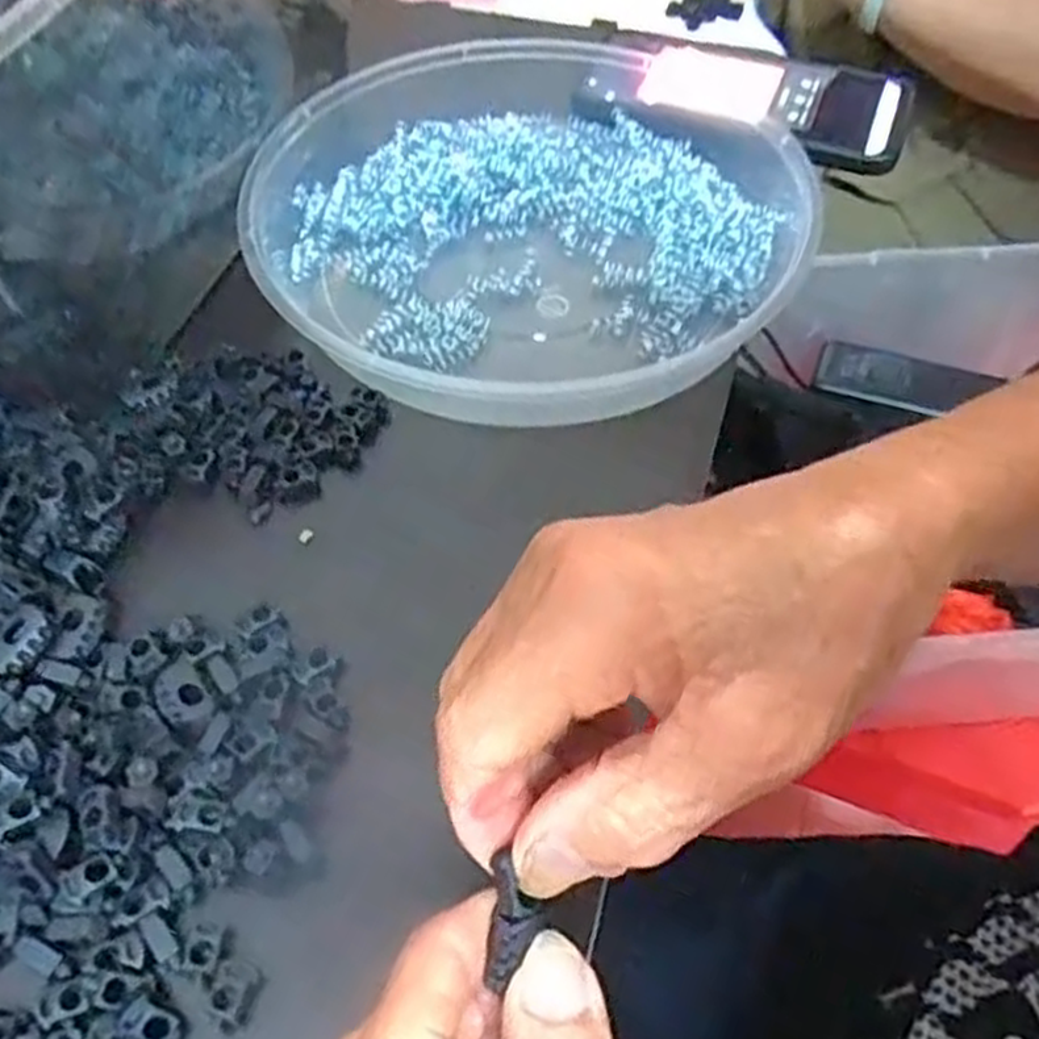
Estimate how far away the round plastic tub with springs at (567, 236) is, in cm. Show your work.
Endpoints: (239, 232), (818, 232)
Real span ≈ 25.4 cm
Span in pixels = 818 - 239 = 579 px
Focal length ≈ 920 px
Distance = focal length × real span / span in pixels = 920 × 25.4 / 579 = 40.4 cm
